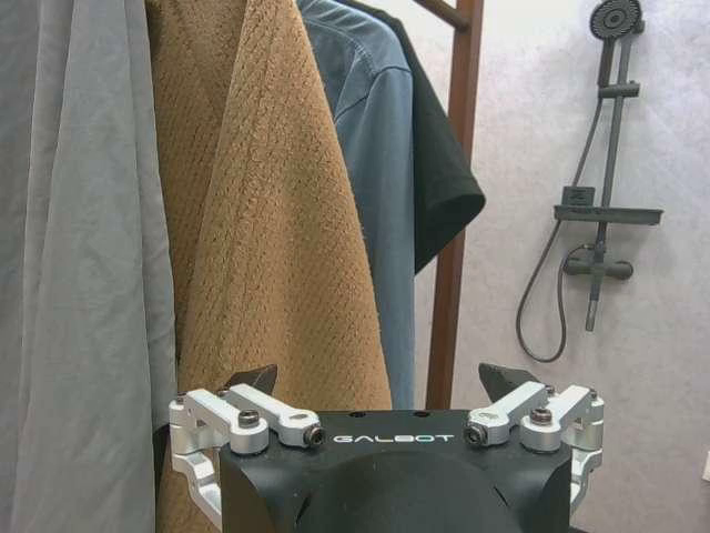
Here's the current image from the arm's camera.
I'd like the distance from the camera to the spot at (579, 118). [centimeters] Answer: 128.3 centimeters
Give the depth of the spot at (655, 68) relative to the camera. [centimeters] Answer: 119.0 centimeters
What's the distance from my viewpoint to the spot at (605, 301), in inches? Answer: 50.5 inches
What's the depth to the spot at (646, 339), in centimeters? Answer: 123.8 centimeters
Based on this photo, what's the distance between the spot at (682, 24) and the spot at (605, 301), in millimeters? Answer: 834 millimeters
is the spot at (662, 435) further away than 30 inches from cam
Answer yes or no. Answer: yes
